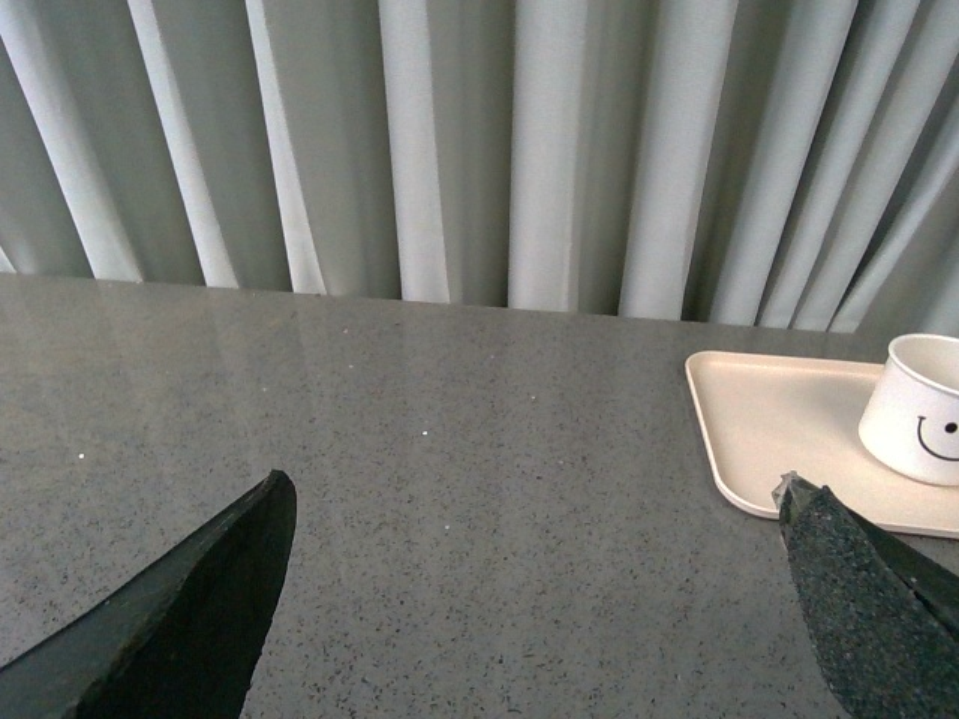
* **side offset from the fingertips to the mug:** 30cm right
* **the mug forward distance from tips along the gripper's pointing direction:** 26cm
